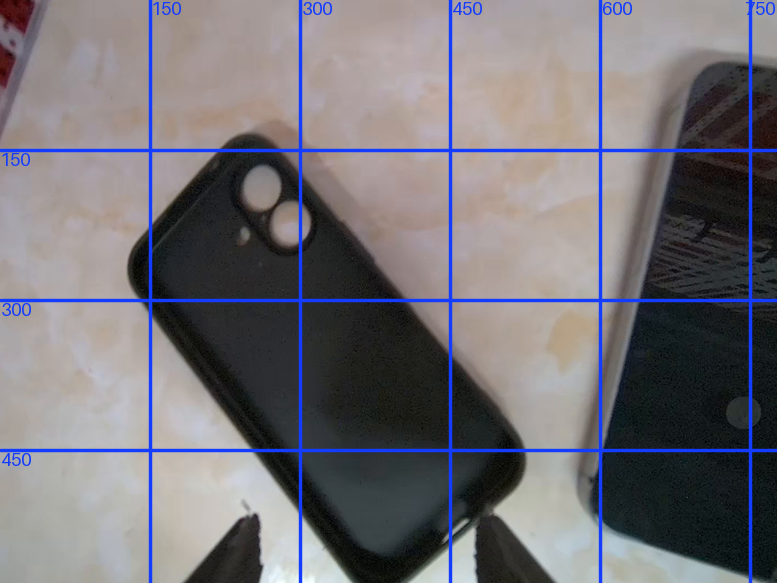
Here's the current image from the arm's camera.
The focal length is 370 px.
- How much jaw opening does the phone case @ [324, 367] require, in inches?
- 2.9 in
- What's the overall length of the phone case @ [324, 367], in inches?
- 6.1 in
